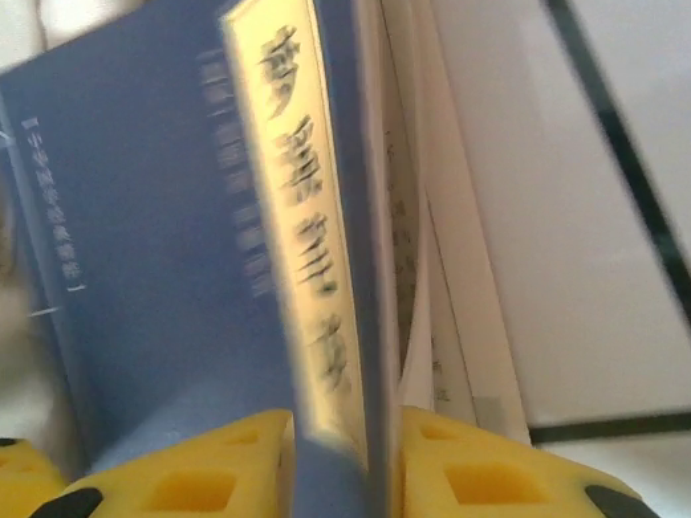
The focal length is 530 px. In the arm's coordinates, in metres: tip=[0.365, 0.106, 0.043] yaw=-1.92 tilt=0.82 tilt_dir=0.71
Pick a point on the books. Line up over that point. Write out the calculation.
Books: pixel (158, 251)
Where the gripper would land: (354, 428)
Error right in the image ≈ -0.058 m
Error up in the image ≈ 0.029 m
Image right, in the arm's axes = (cos(yaw), sin(yaw)) = (cos(-1.92), sin(-1.92)) = (-0.342, -0.940)
Image up, in the arm's axes = (-sin(yaw), cos(yaw)) = (0.940, -0.342)
Move = error right × image right + error up × image up = -0.058 × (-0.342, -0.940) + 0.029 × (0.940, -0.342) = (0.047, 0.045) m
Goal = tip + move = (0.365, 0.106) + (0.047, 0.045) = (0.412, 0.151) m
Distance to move = √(0.047² + 0.045²) = 0.065 m
Already lined up (within 0.02 m)? 0.065 ≥ 0.02, so no
